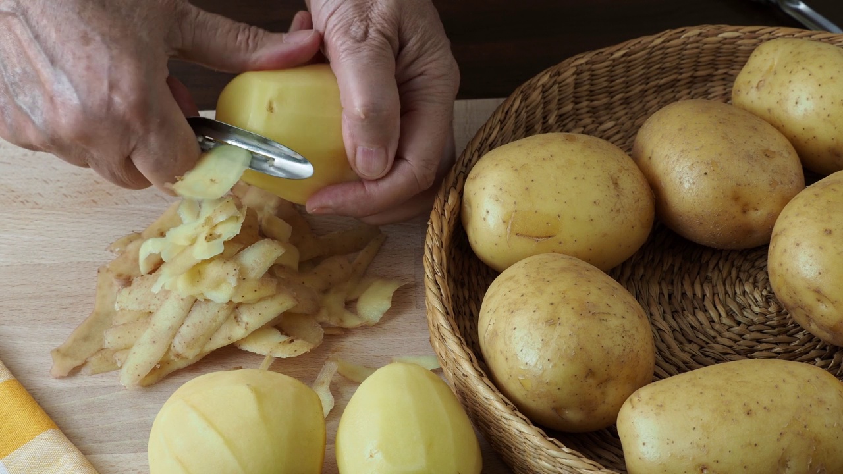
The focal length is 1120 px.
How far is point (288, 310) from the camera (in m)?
0.557
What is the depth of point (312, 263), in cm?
60.0
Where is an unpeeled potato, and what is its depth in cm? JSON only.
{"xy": [556, 201], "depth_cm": 51.6}
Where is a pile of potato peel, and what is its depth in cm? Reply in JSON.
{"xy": [222, 288], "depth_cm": 53.5}
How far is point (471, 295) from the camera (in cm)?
55.9
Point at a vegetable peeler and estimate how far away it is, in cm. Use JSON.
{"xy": [253, 143], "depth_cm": 51.8}
